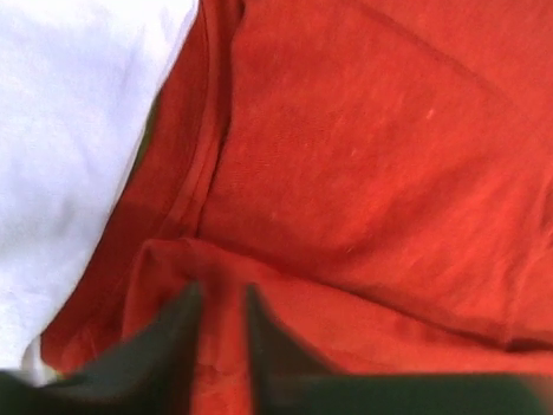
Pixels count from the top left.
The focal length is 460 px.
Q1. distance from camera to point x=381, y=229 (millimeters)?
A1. 223

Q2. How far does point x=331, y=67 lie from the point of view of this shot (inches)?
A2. 7.6

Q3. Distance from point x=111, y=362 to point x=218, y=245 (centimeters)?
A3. 11.7

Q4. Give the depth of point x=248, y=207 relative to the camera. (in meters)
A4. 0.199

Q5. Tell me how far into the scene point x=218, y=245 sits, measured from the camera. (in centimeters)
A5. 19.7

